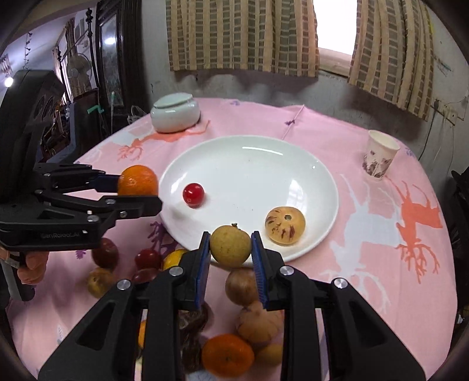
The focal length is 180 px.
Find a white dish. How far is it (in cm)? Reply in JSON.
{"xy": [248, 176], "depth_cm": 29.3}
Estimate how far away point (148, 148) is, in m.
0.383
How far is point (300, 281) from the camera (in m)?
0.066
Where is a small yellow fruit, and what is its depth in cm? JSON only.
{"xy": [171, 261], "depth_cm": 16.0}
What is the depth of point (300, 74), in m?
0.673
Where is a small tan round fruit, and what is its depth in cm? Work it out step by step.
Location: (285, 224)
Opposite edges: (264, 225), (305, 225)
Size in the image = 305 - 264 = 41 px
Real size: about 4.5 cm
Depth = focal length * real size / size in the image = 180 * 4.5 / 41 = 19.8 cm
